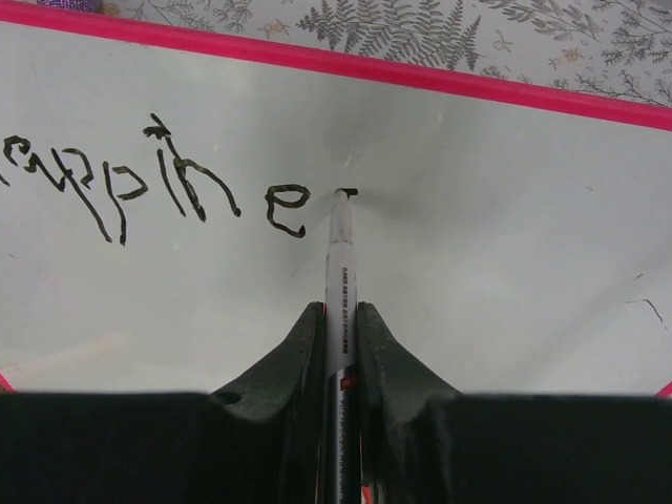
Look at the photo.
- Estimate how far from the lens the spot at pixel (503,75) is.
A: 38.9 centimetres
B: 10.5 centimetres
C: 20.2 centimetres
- A
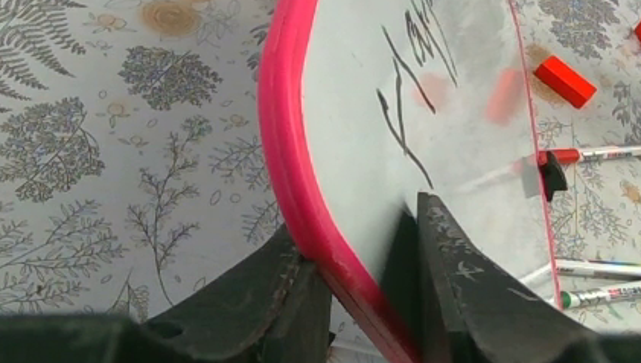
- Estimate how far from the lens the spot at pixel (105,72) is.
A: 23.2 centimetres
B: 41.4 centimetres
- B
